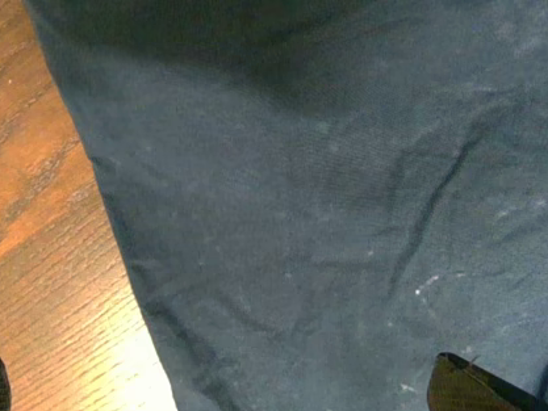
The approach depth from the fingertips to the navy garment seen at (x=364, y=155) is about 0.096 meters.
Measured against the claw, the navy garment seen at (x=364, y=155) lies right.
